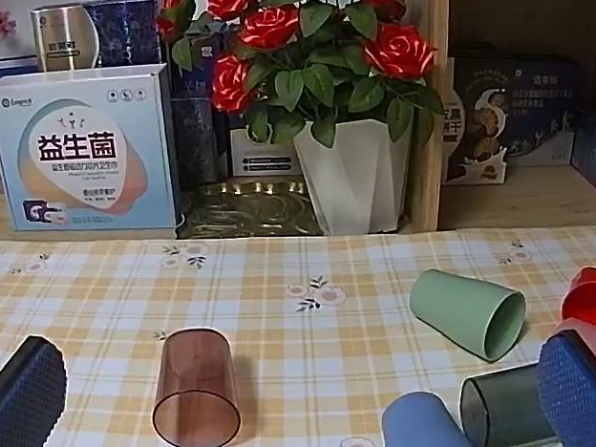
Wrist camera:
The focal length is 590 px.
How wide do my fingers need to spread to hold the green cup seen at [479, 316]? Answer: Roughly 6.3 centimetres
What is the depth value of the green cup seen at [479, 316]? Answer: Roughly 51.1 centimetres
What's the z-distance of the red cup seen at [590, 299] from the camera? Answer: Roughly 56.4 centimetres
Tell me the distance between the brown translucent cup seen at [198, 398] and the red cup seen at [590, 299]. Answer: Roughly 41.6 centimetres
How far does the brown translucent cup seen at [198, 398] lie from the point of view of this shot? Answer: Roughly 41.9 centimetres
